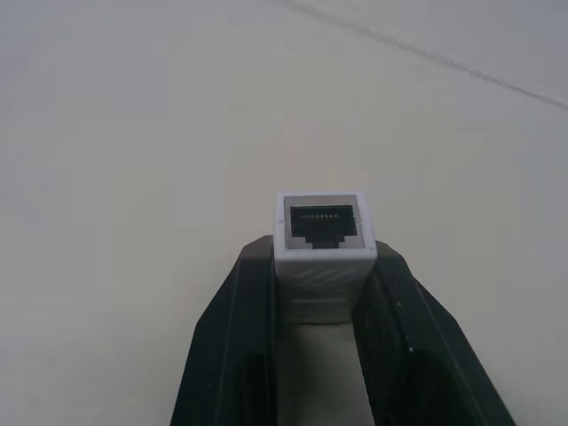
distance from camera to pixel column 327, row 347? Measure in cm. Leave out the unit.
8.7
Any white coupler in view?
yes
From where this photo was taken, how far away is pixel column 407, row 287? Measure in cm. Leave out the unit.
6.7
